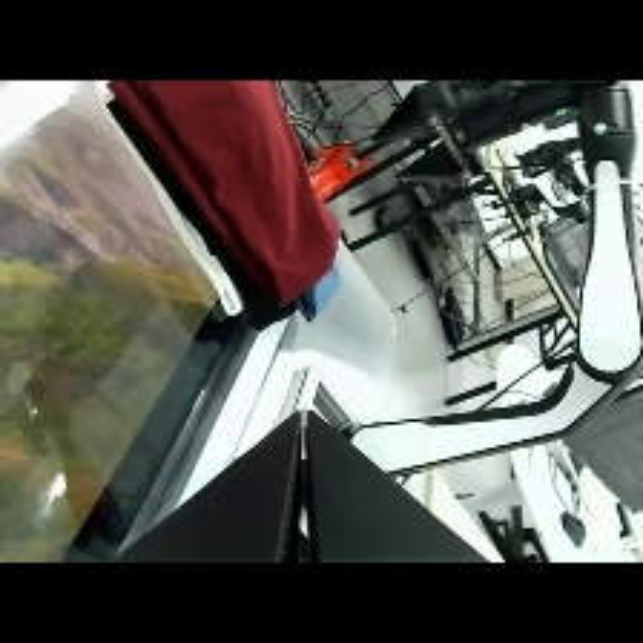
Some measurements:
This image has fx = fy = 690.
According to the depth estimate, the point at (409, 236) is 4.14 m from the camera.
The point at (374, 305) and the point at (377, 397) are 0.20 m apart.
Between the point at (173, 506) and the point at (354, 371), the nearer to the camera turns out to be the point at (173, 506).
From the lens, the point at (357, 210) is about 3.42 m away.
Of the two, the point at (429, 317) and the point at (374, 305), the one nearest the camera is the point at (374, 305).
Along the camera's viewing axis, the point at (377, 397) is 1.12 m out.
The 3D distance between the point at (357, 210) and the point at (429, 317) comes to 0.83 m.
